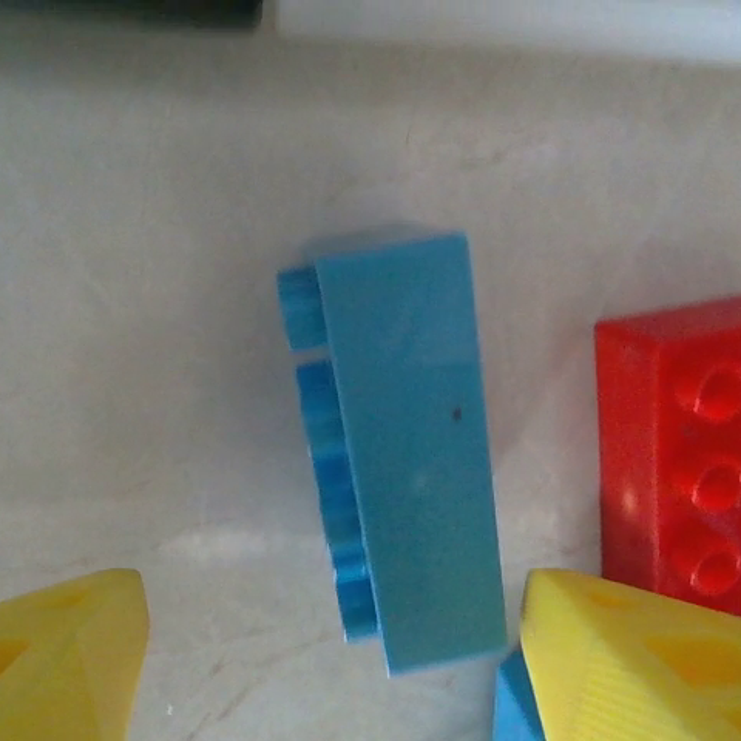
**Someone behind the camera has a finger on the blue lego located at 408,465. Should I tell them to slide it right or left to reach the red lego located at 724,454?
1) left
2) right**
2

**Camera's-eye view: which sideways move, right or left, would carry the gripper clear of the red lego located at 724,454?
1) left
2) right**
1

